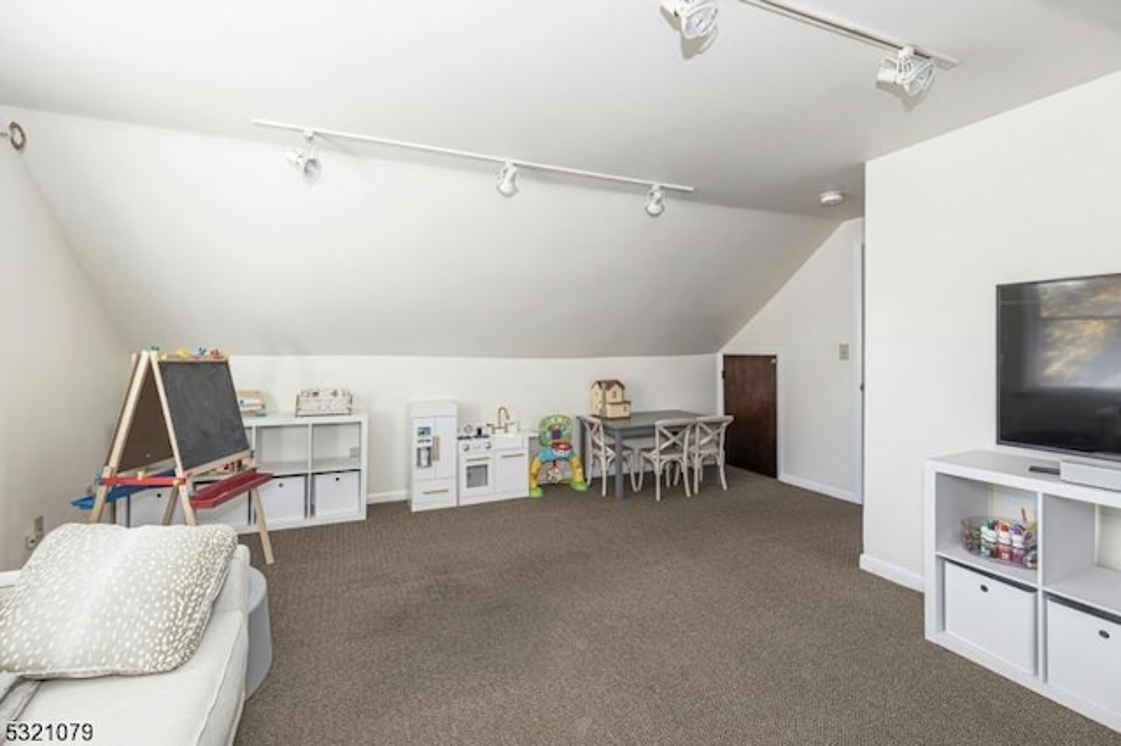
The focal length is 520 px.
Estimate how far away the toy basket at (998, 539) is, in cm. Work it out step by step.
Edges: (961, 538), (1037, 544)
Real span: about 33.3 cm
Span in the image = sqrt((1037 - 961)^2 + (544 - 538)^2) = 76 px
Distance from the camera = focal length * real span / span in the image = 520 * 33.3 / 76 = 227.8 cm
